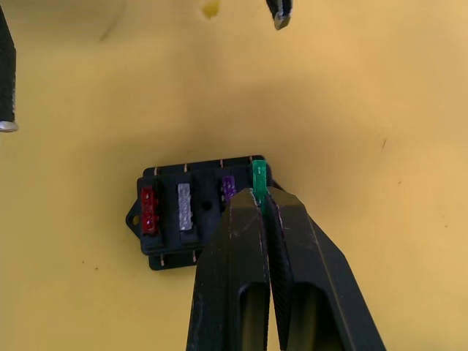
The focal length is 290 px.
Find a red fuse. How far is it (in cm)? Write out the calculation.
Position in the image: (150, 219)
Edges: (148, 186), (150, 234)
Span in pixels = √((150 − 148)² + (234 − 186)²) = 48 px
Real span ≈ 2.1 cm
Depth = focal length × real span ÷ span in pixels = 290 × 2.1 ÷ 48 = 12.7 cm
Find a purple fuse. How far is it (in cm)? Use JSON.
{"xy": [228, 186], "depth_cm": 13.0}
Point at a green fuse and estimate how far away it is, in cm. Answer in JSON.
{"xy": [259, 164], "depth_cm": 10.4}
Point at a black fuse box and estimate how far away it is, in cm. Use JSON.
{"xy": [174, 215], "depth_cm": 12.9}
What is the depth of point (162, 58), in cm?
16.7
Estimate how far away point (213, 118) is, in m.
0.159
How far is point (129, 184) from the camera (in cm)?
15.0
